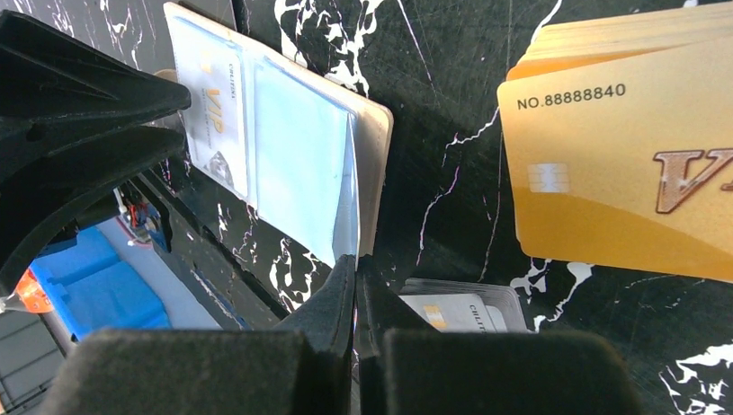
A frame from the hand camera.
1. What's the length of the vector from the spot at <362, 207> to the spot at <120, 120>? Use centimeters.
12.4cm.
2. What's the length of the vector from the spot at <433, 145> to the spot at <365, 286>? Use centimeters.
6.2cm.
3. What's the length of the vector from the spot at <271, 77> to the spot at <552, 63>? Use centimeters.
12.3cm.
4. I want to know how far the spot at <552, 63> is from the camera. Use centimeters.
9.7cm.
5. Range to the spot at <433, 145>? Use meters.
0.143m.
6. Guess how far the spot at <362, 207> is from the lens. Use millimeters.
177mm.
